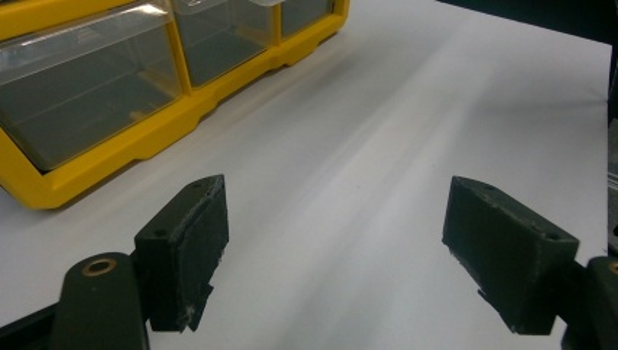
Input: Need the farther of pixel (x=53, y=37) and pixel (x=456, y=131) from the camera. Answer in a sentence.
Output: I think pixel (x=456, y=131).
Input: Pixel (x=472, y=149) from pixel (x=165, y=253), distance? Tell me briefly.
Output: ~29.3 centimetres
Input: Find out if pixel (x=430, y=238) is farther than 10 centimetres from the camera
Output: yes
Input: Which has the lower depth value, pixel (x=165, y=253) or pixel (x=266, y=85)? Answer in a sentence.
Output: That's pixel (x=165, y=253).
